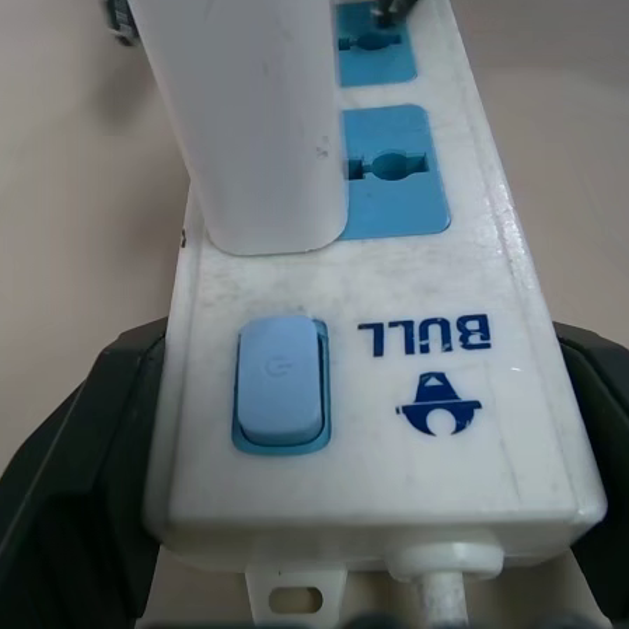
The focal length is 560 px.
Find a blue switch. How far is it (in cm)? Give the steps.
Position in the image: (283, 349)
Edges: (281, 317), (281, 454)
Apparent span = 454 - 317 = 137 px
Physical span ~ 1.9 cm
Distance from the camera = focal length * physical span / apparent span = 560 * 1.9 / 137 = 7.8 cm
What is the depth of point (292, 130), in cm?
7.3
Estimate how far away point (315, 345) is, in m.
0.076
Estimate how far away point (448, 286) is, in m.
0.083
